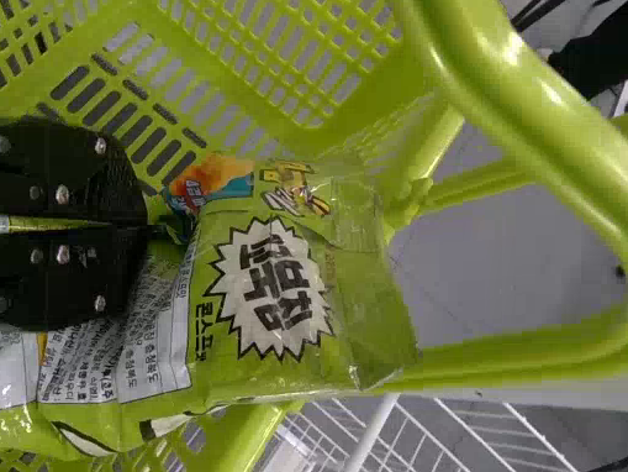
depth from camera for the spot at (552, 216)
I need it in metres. Around 1.710 m.
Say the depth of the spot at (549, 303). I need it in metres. Around 1.574 m.
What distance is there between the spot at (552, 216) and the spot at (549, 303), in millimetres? Around 325 mm.
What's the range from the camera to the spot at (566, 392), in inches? Around 11.4 in.
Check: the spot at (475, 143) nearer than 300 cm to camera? Yes.
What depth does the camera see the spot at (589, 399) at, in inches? Around 10.9 in.
